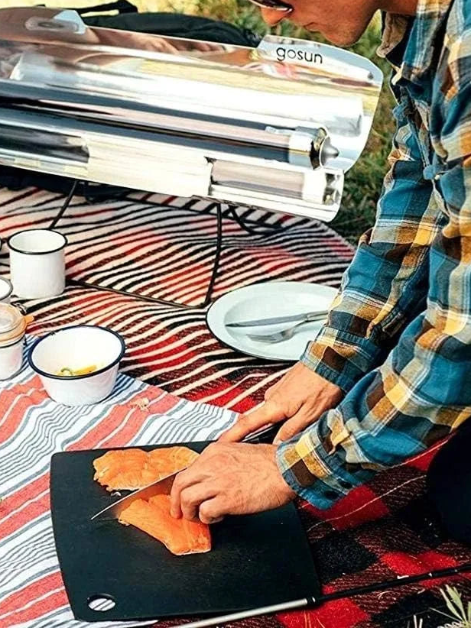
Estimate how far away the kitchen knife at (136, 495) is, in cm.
200.6
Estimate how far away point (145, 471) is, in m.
2.13
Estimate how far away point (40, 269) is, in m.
2.87
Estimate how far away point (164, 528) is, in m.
1.95
